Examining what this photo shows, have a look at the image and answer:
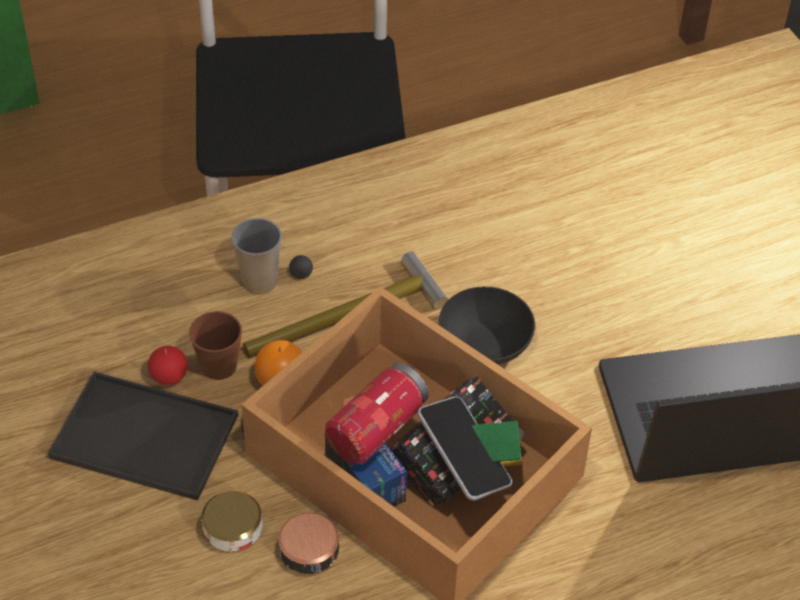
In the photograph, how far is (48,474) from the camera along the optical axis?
244.5cm

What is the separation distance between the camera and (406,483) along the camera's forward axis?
2443mm

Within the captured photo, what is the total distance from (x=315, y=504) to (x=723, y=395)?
23.69 inches

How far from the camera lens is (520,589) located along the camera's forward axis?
2.333m

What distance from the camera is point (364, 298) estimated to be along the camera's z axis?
2644 millimetres

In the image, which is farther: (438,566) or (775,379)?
(775,379)

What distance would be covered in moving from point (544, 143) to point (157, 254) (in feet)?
2.308

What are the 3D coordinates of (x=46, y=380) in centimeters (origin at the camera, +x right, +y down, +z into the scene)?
(-54.1, 12.3, 255.8)

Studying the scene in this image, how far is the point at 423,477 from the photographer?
2379mm

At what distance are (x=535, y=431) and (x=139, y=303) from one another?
67.5 cm

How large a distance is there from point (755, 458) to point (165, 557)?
2.846 ft

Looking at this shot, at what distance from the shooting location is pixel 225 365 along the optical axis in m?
2.534

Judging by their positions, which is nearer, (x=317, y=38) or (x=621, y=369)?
(x=621, y=369)

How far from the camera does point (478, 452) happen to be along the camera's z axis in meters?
2.355

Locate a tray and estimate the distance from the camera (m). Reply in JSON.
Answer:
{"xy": [144, 435], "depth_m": 2.490}

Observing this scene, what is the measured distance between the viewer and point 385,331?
2.579m

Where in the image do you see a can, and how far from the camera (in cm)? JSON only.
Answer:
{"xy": [308, 543], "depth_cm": 233.5}

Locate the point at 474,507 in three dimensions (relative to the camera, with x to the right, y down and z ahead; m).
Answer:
(0.108, 0.300, 2.417)
